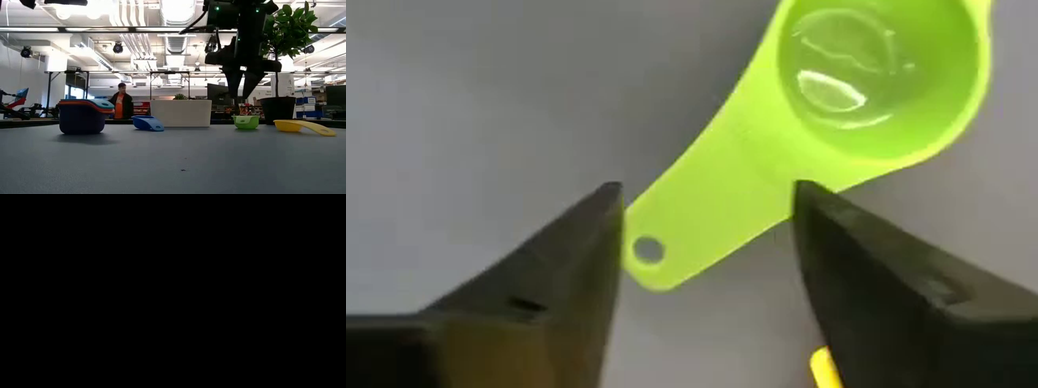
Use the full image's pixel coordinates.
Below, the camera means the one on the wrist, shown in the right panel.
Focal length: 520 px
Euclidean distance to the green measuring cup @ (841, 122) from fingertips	8.6 centimeters
